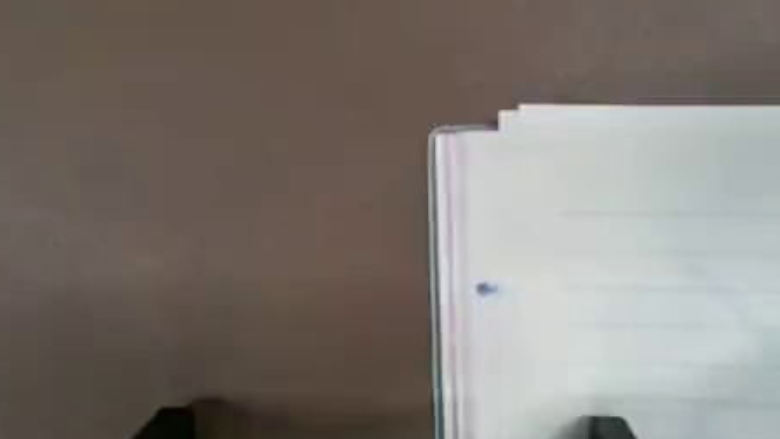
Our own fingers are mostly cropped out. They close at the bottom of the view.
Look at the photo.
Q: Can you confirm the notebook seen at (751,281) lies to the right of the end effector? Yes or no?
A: yes
